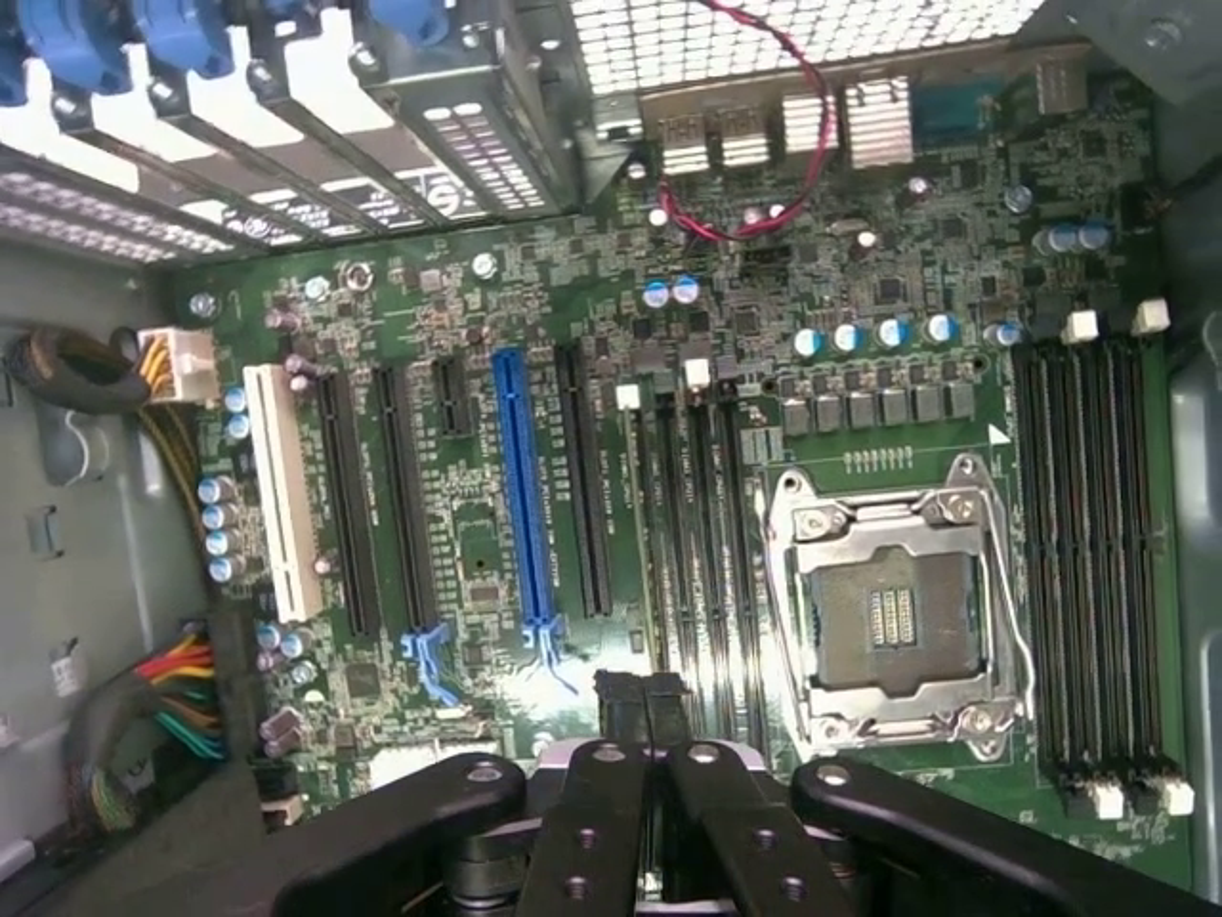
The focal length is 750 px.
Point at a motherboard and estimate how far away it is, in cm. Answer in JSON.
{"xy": [821, 469], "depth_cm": 24.5}
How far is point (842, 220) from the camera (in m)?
0.24
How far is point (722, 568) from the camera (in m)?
0.25
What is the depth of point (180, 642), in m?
0.24
